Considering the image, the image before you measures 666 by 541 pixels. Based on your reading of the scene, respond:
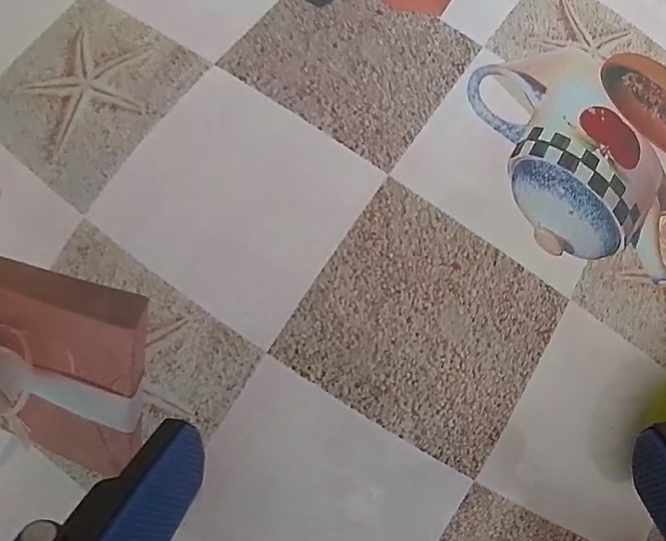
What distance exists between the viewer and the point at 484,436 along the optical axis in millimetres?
134

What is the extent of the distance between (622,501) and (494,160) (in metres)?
0.12

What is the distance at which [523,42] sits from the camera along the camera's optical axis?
0.17 m

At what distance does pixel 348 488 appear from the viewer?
5.06 inches

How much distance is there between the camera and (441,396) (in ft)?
0.45

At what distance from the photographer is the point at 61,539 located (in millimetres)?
69

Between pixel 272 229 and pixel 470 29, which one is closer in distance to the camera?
pixel 272 229

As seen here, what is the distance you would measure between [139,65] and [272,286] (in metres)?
0.09

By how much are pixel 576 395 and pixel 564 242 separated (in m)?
0.05

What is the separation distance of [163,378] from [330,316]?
0.05 m

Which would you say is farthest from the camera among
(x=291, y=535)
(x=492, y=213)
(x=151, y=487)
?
(x=492, y=213)

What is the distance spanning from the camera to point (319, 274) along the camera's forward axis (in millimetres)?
141

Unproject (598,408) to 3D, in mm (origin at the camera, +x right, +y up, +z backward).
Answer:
(78, -42, -138)

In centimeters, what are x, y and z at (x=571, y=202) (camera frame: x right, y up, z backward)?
(7.5, 2.2, -15.2)

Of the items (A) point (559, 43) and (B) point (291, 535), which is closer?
(B) point (291, 535)

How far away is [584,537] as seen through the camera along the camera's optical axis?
129 mm

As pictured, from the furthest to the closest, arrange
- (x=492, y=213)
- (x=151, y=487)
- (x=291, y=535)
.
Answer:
(x=492, y=213)
(x=291, y=535)
(x=151, y=487)

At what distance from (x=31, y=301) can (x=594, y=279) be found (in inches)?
6.64

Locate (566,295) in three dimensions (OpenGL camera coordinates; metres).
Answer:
(0.070, -0.008, -0.146)

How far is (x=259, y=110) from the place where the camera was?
151 mm

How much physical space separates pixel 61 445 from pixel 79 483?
0.037ft

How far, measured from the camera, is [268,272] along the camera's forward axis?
0.14m

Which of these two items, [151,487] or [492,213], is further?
[492,213]
